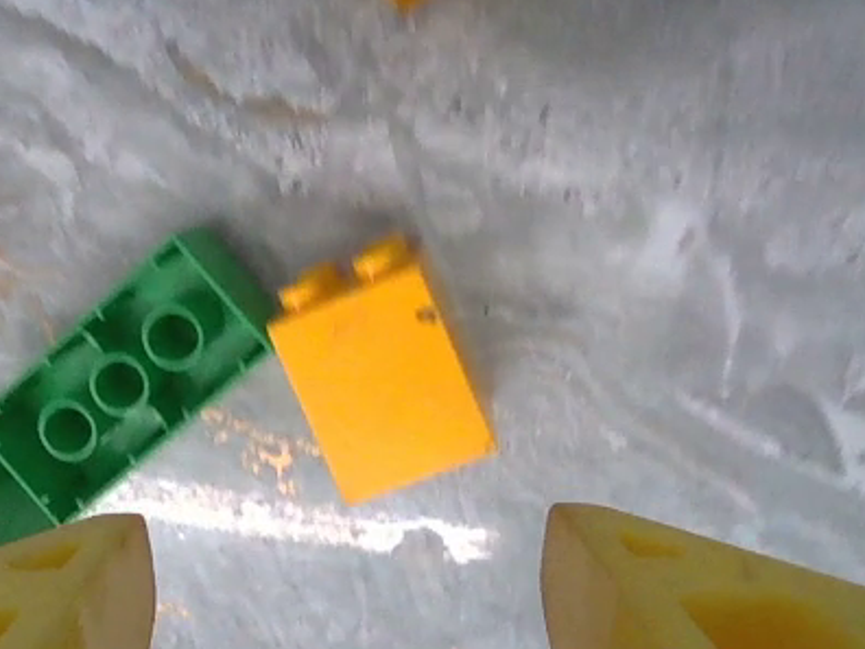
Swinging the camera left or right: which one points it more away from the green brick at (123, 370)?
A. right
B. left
A. right
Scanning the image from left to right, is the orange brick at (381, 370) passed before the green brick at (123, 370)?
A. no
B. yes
A. no
